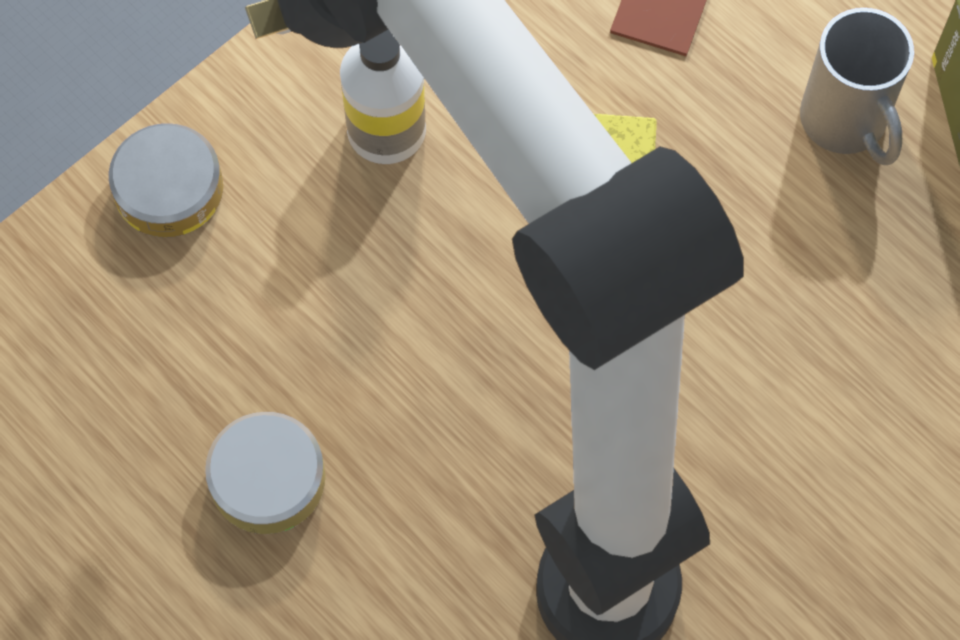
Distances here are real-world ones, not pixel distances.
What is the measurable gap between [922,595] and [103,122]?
1.339 metres

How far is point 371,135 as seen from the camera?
157.8cm

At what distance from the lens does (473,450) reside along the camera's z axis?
5.024 ft

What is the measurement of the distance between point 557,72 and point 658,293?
152 mm

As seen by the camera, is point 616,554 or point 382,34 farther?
point 382,34

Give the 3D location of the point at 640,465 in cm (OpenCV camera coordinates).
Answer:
(9.1, 8.3, 117.7)

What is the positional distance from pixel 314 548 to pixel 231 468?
85mm

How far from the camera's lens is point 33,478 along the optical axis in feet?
4.994

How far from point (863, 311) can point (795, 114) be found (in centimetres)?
17.4

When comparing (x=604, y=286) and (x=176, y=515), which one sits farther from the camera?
(x=176, y=515)

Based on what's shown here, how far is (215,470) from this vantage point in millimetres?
1488

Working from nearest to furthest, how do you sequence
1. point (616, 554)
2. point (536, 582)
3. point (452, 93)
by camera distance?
point (452, 93) → point (616, 554) → point (536, 582)

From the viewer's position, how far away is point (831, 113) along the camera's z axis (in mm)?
1576

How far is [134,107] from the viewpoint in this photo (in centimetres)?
250.1

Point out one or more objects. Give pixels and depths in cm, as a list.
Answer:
- bottle [383, 100]: 153.2 cm

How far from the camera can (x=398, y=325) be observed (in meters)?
1.569

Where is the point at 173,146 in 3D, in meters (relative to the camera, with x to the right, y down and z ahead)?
(-0.235, -0.133, 1.586)

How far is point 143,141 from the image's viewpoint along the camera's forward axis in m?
1.588
